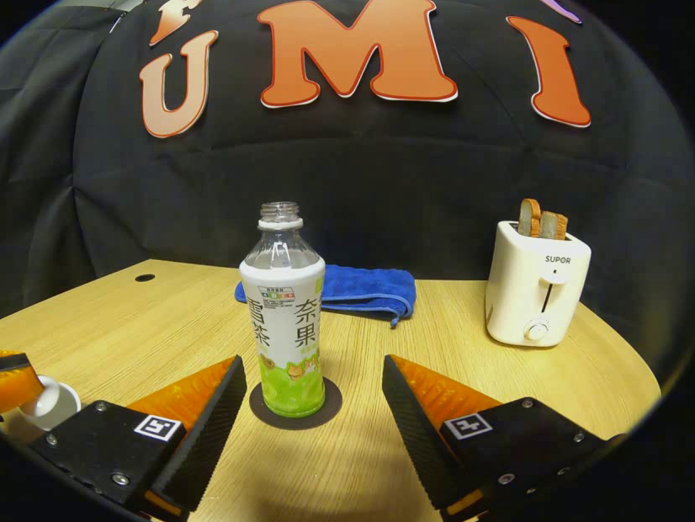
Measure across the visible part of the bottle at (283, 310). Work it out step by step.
Real size ≈ 4.6 cm
Endpoints: (250, 310), (320, 310)
Size in the image = 320 - 250 = 70 px
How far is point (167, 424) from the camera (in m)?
0.07
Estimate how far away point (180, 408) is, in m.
0.08
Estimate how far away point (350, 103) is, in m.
0.40
